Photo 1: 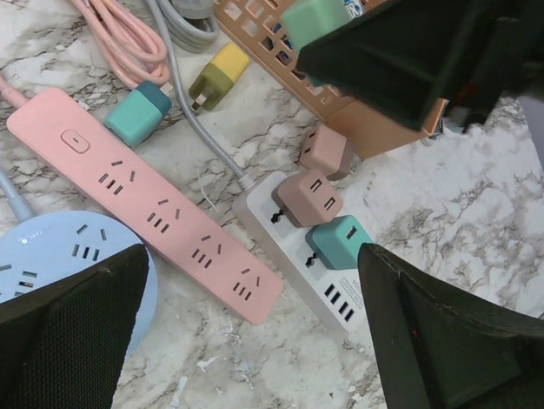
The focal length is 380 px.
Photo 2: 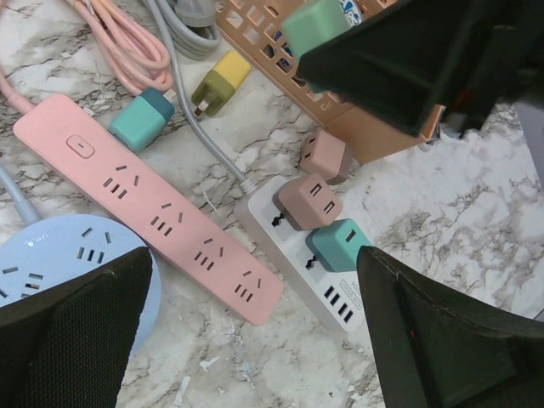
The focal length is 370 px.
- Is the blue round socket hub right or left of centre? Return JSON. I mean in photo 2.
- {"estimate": "left"}
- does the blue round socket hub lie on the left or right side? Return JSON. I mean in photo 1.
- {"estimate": "left"}
